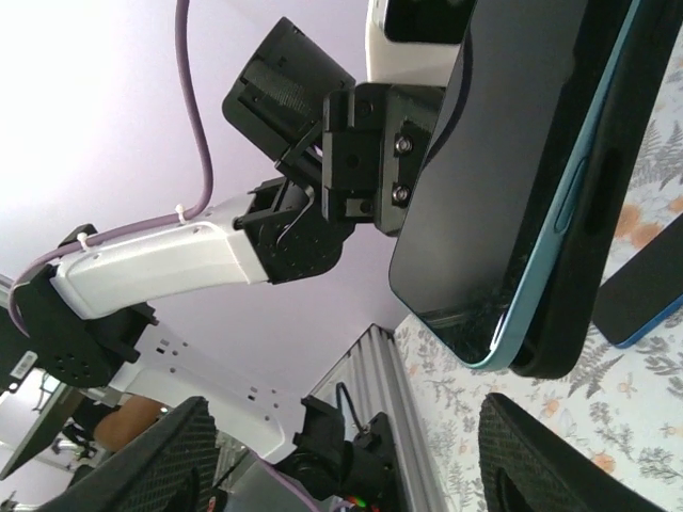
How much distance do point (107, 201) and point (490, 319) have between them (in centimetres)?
72.2

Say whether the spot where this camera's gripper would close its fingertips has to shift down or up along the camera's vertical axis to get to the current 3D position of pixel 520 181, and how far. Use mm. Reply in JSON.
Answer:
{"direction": "up", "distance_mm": 53}

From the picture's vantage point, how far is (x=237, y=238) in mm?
327

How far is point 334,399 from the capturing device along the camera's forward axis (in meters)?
0.800

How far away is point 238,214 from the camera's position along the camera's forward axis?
1.097 feet

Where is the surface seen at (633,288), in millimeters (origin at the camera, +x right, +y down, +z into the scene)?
(268, 30, 417)

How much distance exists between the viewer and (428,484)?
50.4 cm

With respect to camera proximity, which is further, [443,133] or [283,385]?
[283,385]

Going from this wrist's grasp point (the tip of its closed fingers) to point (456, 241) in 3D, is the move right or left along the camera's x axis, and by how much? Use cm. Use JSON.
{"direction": "right", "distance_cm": 3.2}

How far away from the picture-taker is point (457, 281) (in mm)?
132

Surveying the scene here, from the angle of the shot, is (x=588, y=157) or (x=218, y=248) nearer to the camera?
(x=588, y=157)

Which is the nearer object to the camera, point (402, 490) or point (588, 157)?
point (588, 157)

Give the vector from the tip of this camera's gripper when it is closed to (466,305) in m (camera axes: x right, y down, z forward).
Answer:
(0.032, -0.021, 0.030)

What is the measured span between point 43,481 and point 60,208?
3.730 m

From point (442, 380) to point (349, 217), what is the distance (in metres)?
0.423

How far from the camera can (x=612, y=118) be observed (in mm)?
96

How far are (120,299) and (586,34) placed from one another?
1.250ft

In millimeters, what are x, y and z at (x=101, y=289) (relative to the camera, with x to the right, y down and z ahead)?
(-199, 28, 379)

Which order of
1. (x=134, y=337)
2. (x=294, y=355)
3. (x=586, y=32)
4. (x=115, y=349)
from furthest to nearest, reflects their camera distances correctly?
1. (x=294, y=355)
2. (x=134, y=337)
3. (x=115, y=349)
4. (x=586, y=32)

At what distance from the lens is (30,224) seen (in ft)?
2.346

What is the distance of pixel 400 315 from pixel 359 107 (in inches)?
25.78

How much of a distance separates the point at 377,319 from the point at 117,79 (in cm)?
55.9

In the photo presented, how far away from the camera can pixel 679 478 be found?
0.313 metres

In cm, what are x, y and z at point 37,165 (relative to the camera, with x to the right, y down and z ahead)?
(-45.2, -13.4, 67.7)

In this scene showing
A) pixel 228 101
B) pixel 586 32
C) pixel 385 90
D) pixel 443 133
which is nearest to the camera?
pixel 586 32

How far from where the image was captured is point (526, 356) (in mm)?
114

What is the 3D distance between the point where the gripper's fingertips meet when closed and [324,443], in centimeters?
43.3
